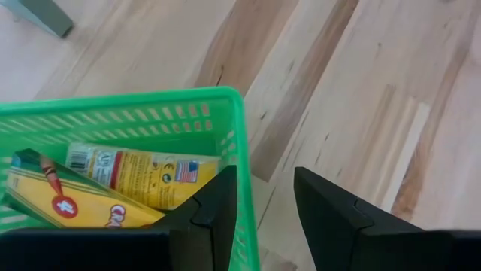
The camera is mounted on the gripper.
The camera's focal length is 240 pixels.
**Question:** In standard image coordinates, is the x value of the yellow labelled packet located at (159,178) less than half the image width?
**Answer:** Yes.

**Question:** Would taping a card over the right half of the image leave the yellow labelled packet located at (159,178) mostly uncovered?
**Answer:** Yes.

